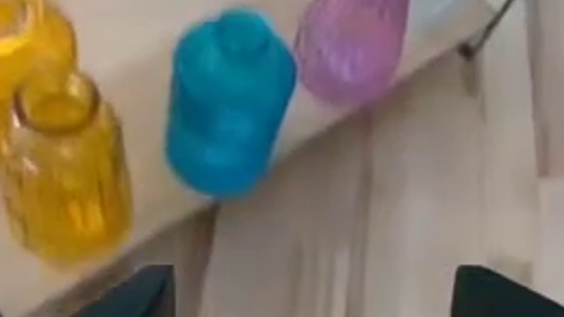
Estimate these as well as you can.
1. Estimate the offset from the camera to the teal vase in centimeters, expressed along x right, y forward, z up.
(-1.8, 33.5, 3.5)
